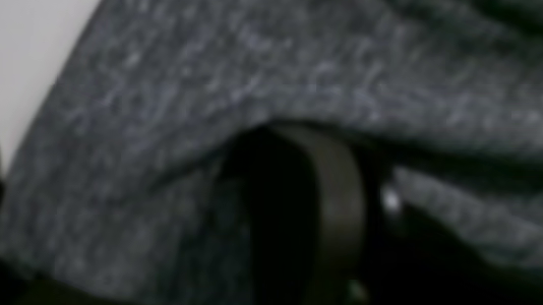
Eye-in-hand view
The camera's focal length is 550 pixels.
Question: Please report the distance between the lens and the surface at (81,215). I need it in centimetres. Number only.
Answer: 9.6

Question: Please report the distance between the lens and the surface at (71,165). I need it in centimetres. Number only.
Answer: 9.7

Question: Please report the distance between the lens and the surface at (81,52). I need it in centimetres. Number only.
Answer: 10.3

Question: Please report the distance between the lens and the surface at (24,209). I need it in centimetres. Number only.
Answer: 9.5

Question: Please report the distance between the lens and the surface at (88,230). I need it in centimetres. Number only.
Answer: 9.6

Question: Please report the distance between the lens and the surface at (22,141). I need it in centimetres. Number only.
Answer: 9.7

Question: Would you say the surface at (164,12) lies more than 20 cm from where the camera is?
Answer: No

